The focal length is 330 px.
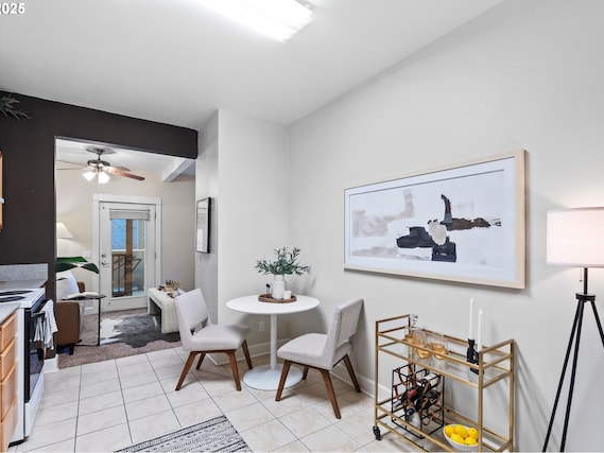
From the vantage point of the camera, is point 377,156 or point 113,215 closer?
point 377,156

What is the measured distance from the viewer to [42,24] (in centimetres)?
213

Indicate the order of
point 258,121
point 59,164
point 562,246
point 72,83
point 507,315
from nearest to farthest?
1. point 562,246
2. point 507,315
3. point 72,83
4. point 258,121
5. point 59,164

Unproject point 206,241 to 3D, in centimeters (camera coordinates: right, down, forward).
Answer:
(-104, 16, 367)

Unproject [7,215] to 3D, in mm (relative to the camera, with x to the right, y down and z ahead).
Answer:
(-2636, -95, 3108)

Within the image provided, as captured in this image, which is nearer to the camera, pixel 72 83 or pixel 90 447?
pixel 90 447

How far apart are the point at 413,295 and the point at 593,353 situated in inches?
40.1

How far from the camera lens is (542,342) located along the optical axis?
1634 mm

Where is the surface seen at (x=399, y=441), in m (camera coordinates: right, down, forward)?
(0.62, 1.35, 2.06)

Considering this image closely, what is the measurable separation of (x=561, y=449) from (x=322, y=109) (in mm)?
3007

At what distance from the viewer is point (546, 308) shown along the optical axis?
163cm

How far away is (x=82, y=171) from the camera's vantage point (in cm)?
587

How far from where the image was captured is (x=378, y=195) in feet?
8.53

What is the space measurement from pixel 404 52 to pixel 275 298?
2.30 m

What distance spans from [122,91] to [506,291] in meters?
3.38

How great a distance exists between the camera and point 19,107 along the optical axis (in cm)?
313

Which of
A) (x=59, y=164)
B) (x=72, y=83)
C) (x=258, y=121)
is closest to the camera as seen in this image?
(x=72, y=83)

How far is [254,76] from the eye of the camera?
276cm

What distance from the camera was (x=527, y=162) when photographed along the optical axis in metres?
1.71

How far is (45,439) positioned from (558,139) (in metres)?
3.46

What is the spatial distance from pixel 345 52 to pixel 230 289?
242cm

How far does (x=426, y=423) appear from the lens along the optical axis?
6.75 feet

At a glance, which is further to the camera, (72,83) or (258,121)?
(258,121)
